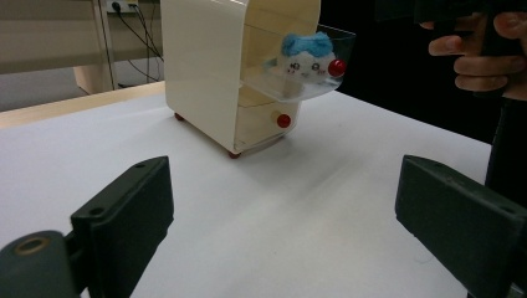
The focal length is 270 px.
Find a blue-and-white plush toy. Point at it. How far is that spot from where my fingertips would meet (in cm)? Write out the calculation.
Where the fingertips would meet: at (286, 167), depth ≈ 11.4 cm
Blue-and-white plush toy: at (306, 57), depth ≈ 24.9 cm
Forward = object depth - fingertip depth = 24.9 - 11.4 = 13.5 cm
Right of the fingertips ≈ 3.0 cm
Down from the fingertips ≈ -9.2 cm
Distance = √(forward² + right² + down²) = √(13.5² + 3.0² + (-9.2)²) = 16.6 cm
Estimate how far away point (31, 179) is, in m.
0.28
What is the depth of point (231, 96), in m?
0.30
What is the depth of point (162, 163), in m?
0.09
